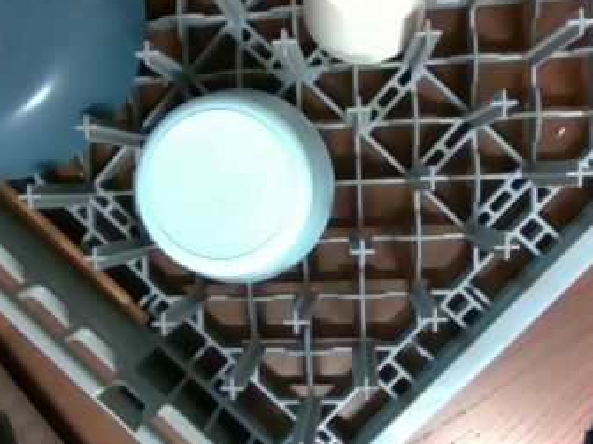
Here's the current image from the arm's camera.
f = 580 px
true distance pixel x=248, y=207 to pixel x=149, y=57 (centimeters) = 10
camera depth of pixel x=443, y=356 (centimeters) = 38
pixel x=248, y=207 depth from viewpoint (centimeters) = 31
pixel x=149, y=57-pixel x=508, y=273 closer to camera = pixel x=149, y=57
